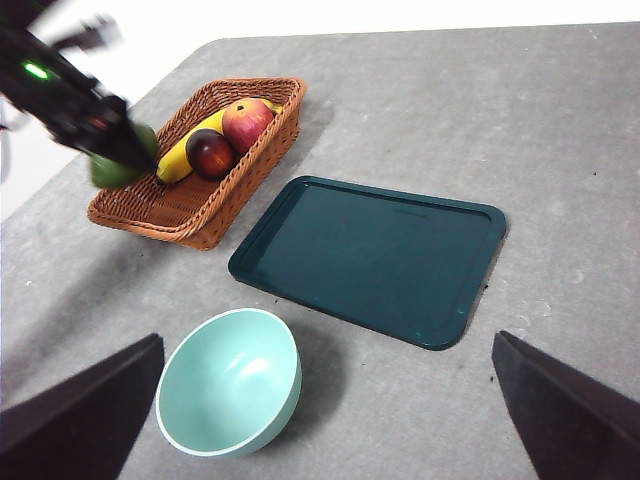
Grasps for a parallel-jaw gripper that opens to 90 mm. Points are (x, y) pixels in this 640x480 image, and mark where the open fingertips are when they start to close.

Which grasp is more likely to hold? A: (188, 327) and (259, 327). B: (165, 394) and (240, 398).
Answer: B

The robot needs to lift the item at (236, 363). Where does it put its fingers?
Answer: [[162, 443], [241, 389]]

